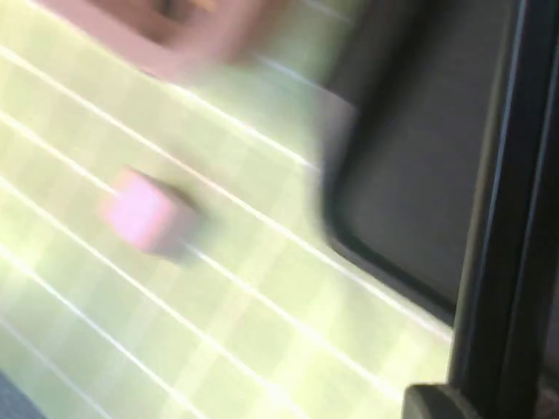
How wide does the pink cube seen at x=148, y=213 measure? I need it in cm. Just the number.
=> 4.9
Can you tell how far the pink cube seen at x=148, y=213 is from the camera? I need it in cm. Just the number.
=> 39.2
